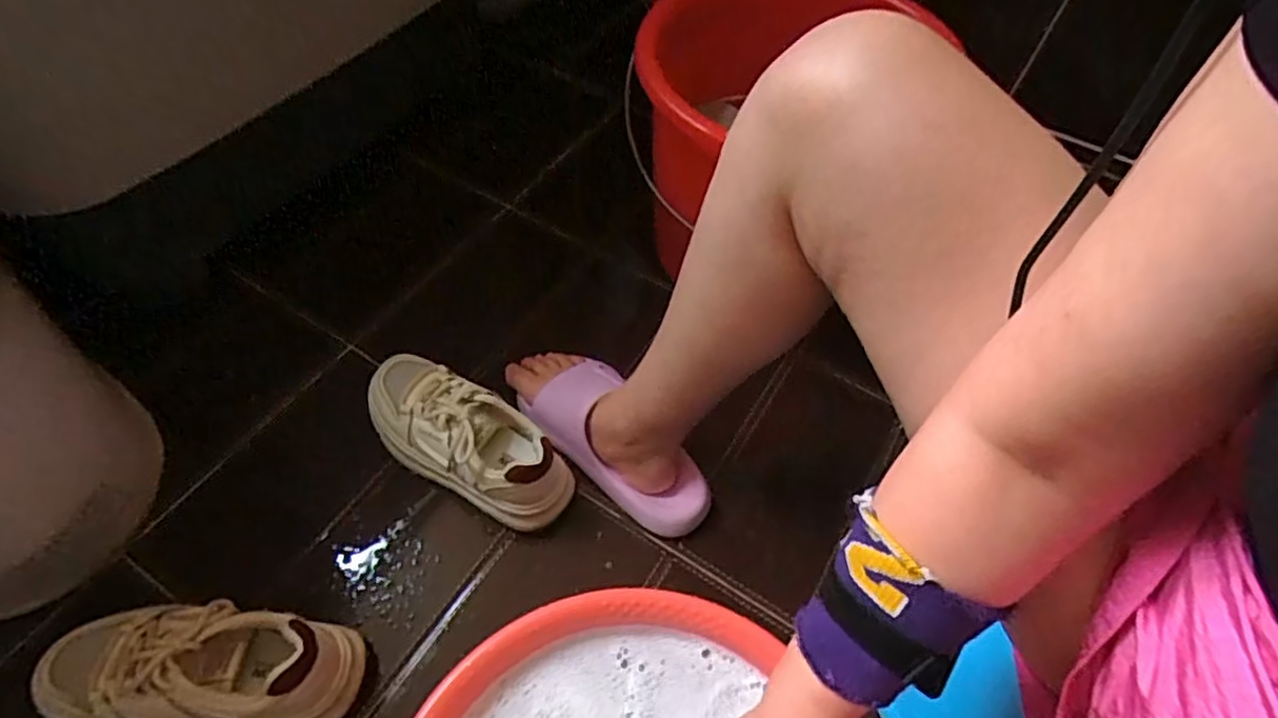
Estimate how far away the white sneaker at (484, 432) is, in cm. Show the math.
Edges: (369, 381), (572, 500)
Actual span across the line of sight ~ 24.0 cm
Apparent span = sqrt((572 - 369)**2 + (500 - 381)**2) = 235 px
Focal length ~ 670 px
Depth = focal length * actual span / apparent span = 670 * 24.0 / 235 = 68.4 cm
